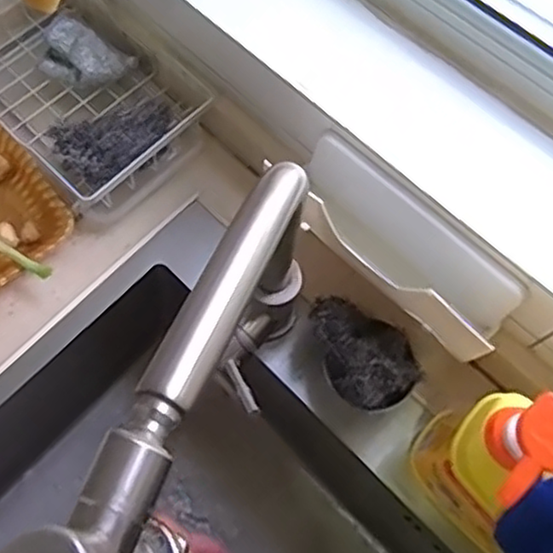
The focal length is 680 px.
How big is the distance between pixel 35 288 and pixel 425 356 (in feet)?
1.123

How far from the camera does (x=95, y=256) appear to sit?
614 mm

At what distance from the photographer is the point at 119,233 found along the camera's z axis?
618mm

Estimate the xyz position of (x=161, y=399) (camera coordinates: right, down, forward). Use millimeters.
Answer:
(-43, 43, 263)

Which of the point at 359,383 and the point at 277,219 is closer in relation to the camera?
the point at 277,219

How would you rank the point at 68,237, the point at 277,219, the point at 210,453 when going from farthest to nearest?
the point at 210,453
the point at 68,237
the point at 277,219

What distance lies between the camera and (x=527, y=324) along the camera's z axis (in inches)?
21.85

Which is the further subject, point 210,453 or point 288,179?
point 210,453

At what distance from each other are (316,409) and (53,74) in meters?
0.399

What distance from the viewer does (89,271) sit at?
61.0 centimetres

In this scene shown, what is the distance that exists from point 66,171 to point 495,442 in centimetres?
39.5

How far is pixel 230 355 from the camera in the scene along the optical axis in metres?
0.546

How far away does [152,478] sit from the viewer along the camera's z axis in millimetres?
252

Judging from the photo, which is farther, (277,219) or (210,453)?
(210,453)

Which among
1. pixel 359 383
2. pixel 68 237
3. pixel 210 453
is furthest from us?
pixel 210 453

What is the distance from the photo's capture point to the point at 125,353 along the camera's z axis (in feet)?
2.539

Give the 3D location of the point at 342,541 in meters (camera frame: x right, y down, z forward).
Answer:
(0.064, 0.256, 0.759)

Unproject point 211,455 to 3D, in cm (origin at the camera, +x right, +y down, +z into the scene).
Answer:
(-7.0, 17.8, 75.6)

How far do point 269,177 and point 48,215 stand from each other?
0.342 metres

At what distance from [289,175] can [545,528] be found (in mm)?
227

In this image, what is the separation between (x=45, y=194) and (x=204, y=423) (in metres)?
0.296

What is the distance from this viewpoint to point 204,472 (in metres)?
0.757

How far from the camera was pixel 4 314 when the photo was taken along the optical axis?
1.954 ft
